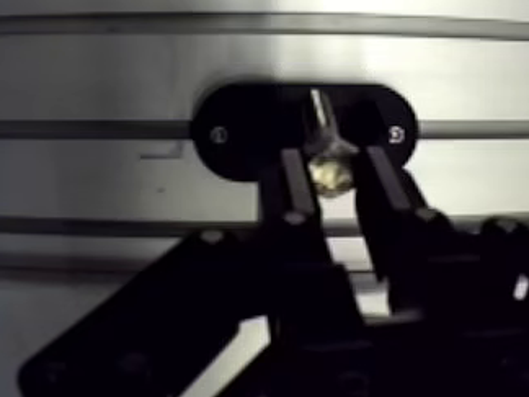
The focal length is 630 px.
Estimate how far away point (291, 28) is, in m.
0.286
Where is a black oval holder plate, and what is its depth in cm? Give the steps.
Pixel: (250, 113)
Opposite edges: (190, 131), (417, 131)
Span in pixels = 417 − 190 = 227 px
Actual span ≈ 10.4 cm
Distance from the camera = focal length × actual span ÷ span in pixels = 630 × 10.4 ÷ 227 = 28.9 cm
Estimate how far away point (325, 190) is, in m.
0.185
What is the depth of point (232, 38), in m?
0.282
